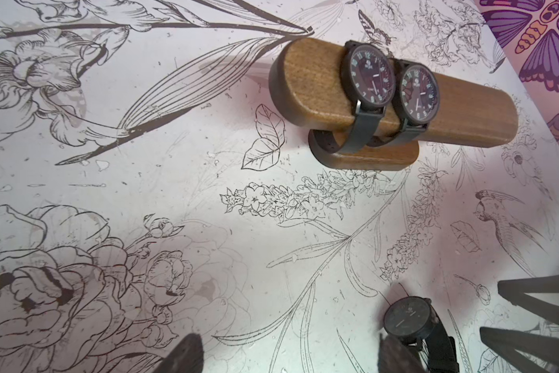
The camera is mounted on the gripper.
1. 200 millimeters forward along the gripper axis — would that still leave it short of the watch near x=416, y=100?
No
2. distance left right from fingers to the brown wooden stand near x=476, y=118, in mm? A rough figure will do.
Right 162 millimeters
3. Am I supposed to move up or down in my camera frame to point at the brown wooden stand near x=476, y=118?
Up
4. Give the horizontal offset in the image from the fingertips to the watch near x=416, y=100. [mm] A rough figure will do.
Right 89 millimeters
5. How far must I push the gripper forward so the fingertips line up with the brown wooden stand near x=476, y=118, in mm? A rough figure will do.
175 millimeters
